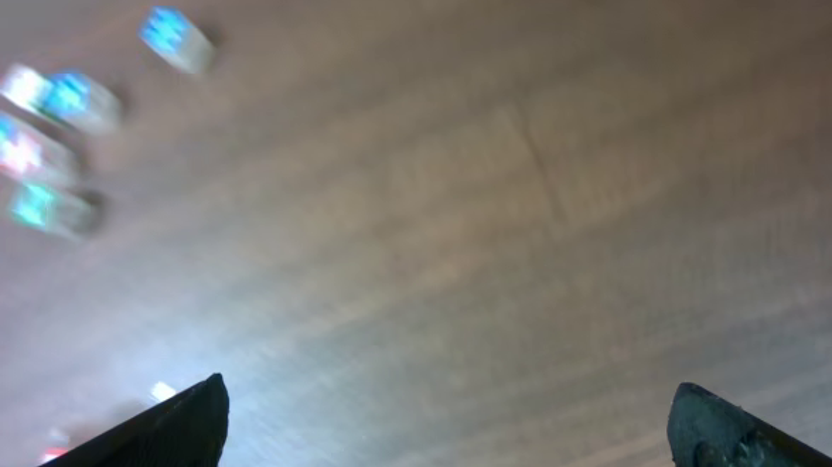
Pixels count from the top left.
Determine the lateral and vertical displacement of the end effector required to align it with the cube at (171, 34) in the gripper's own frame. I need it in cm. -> left by 22.6 and up by 6.7
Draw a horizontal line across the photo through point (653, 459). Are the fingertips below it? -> no
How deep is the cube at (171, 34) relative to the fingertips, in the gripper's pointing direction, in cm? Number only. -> 32.8
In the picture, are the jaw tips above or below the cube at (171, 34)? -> below
